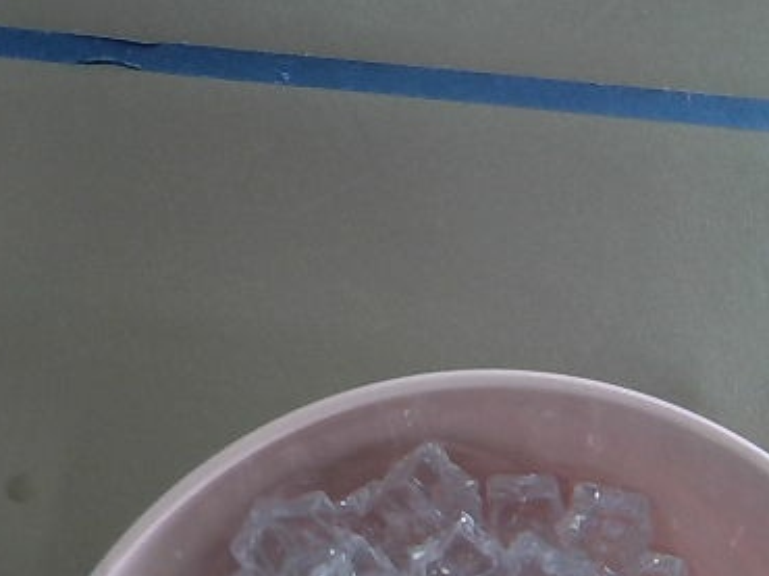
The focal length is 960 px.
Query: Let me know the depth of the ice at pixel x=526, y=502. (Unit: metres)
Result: 0.254
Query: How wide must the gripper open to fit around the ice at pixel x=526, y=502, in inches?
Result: 0.8
